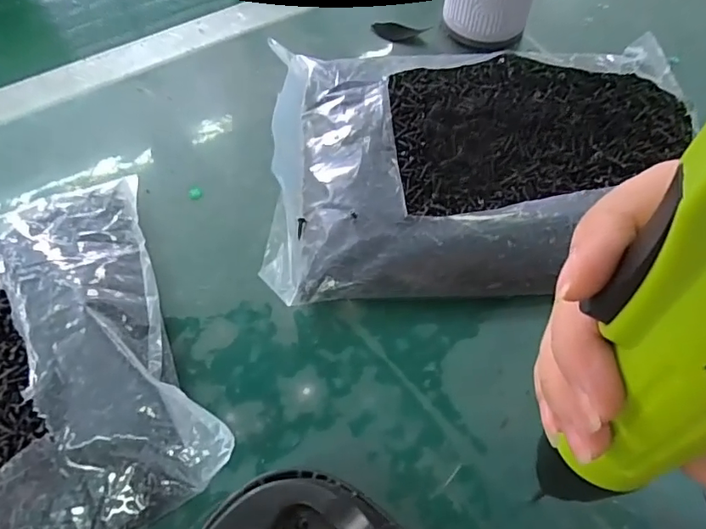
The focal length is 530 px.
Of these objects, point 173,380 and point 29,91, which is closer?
point 173,380

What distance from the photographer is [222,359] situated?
312mm

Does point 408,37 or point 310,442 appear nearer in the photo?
point 310,442

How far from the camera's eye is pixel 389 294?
0.322 m

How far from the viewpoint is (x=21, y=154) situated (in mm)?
384

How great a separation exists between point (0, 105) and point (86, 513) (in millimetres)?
314

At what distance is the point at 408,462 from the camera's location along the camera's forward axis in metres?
0.284

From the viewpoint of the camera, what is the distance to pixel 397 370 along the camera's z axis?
30.9cm

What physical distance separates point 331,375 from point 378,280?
0.206 ft

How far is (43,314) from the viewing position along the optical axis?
0.921ft

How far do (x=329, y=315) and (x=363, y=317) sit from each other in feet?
0.069

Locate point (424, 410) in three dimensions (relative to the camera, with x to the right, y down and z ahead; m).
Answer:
(0.040, 0.082, 0.298)

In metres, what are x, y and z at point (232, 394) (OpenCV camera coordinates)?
(-0.068, 0.074, 0.301)

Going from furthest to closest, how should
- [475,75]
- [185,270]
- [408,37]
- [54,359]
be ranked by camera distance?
[408,37] > [475,75] > [185,270] > [54,359]

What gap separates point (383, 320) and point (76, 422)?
17.3 centimetres

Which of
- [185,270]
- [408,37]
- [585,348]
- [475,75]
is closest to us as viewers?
[585,348]

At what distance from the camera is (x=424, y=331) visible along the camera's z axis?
32.3 centimetres

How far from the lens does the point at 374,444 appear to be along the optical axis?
288 mm

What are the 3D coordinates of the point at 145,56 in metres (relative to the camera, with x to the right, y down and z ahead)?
(-0.171, -0.172, 0.435)

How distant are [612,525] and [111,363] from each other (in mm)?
267

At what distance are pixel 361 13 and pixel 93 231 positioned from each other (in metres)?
0.301

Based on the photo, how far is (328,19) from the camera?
1.528ft

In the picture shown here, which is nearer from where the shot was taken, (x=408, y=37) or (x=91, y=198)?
(x=91, y=198)
